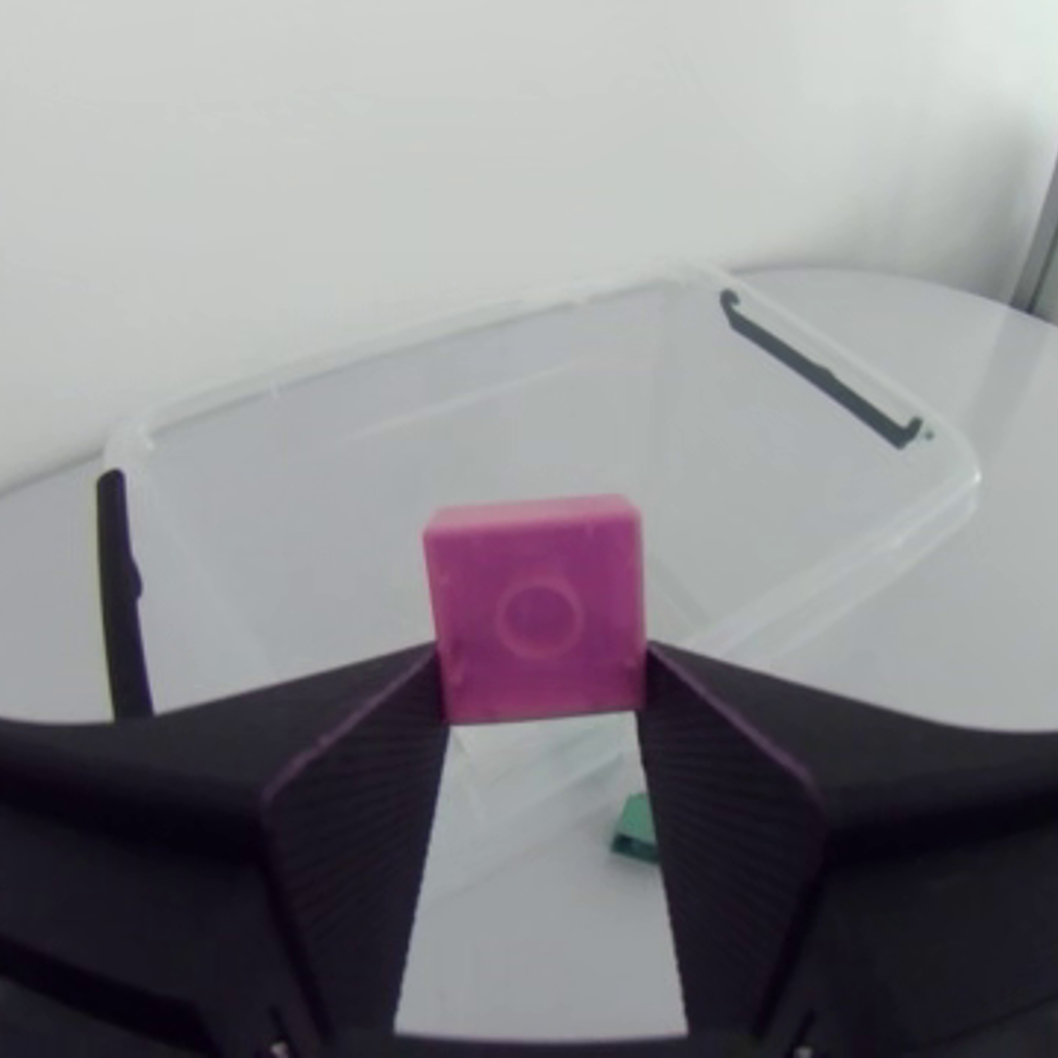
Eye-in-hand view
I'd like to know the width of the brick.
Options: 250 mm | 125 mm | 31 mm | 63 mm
31 mm
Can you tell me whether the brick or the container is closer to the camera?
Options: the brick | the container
the brick
